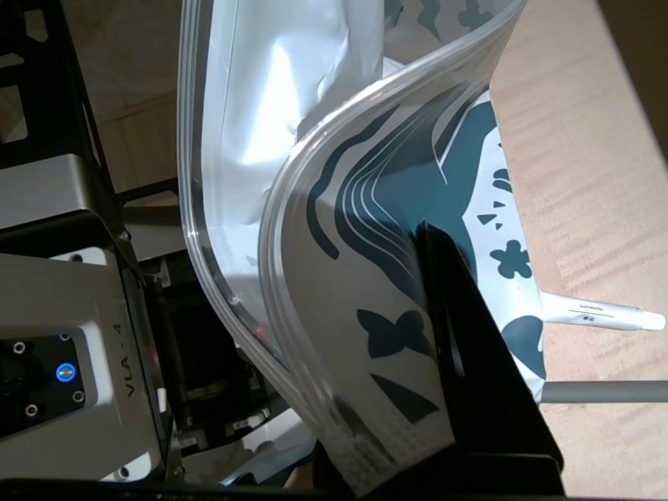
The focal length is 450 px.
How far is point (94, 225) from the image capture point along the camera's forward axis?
41.1cm

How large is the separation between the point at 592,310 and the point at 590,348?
21 millimetres

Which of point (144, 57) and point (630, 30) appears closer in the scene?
point (630, 30)

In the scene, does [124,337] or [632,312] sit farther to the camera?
[124,337]

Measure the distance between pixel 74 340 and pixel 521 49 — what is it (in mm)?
387

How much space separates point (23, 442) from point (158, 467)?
157 millimetres

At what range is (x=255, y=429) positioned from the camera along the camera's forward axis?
0.754 metres

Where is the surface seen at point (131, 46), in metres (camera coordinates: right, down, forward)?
(-0.482, -0.492, 1.126)

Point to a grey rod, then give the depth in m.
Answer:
(612, 392), 0.221 m

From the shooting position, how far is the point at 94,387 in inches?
14.07

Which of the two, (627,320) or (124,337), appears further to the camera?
(124,337)

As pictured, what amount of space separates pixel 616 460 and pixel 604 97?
0.201m

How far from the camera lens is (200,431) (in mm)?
801

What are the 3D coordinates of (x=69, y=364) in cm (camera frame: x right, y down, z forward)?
(-22.7, 9.8, 41.0)

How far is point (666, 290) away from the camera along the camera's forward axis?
0.752ft

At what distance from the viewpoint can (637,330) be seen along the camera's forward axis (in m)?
0.228

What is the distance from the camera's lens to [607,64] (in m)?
0.247

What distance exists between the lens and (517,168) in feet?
0.801
